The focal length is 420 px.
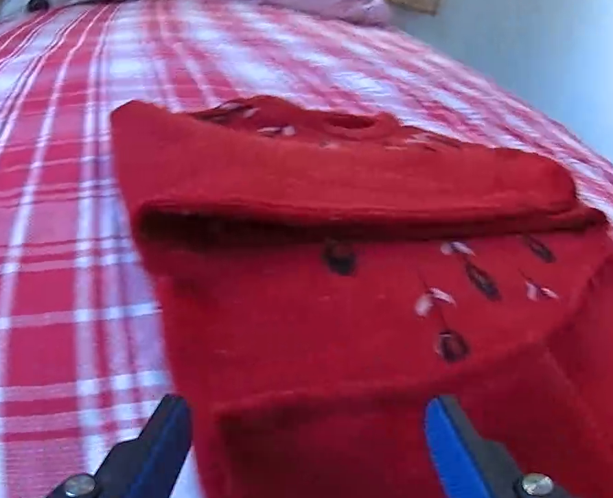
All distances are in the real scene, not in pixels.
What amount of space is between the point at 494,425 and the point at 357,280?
0.097 metres

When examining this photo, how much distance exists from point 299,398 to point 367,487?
4.2 centimetres

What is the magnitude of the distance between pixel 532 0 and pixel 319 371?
2.379 meters

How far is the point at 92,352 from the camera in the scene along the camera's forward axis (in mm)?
159

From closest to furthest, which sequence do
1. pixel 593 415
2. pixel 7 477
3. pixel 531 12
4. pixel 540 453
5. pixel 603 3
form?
1. pixel 7 477
2. pixel 540 453
3. pixel 593 415
4. pixel 603 3
5. pixel 531 12

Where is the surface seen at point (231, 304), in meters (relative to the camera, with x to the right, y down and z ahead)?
(-0.033, 0.024, 0.184)

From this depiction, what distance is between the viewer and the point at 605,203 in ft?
1.516

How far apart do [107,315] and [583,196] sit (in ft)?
1.745

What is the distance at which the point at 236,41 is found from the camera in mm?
692

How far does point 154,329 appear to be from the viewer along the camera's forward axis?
0.176 metres

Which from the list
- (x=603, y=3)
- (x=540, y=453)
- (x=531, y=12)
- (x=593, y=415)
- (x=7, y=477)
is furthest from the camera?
(x=531, y=12)

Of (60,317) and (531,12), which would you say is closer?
(60,317)

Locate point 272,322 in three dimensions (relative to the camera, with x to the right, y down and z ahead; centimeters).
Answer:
(-1.5, 3.2, 18.1)

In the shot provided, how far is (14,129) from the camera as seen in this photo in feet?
1.017

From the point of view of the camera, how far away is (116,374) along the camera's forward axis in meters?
0.154

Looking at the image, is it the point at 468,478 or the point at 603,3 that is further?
the point at 603,3

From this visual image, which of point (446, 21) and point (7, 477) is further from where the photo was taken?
point (446, 21)

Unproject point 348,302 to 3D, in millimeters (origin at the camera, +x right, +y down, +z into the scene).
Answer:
(20, 25, 197)

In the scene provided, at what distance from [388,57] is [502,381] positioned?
2.735ft

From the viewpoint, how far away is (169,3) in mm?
1058

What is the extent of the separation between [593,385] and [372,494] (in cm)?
14.7

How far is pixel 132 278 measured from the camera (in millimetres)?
198

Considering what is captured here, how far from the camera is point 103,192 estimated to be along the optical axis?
9.99 inches
